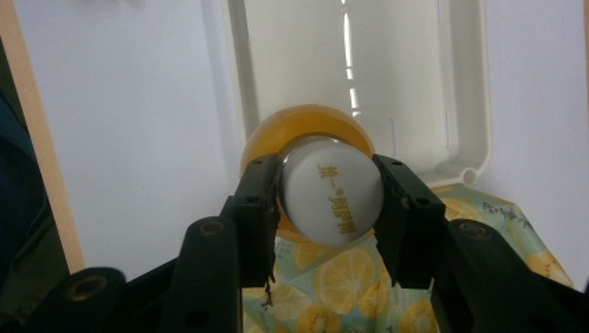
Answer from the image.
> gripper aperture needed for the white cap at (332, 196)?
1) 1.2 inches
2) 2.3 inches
1) 1.2 inches
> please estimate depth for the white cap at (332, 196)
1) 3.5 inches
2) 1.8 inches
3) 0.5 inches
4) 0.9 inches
1) 3.5 inches
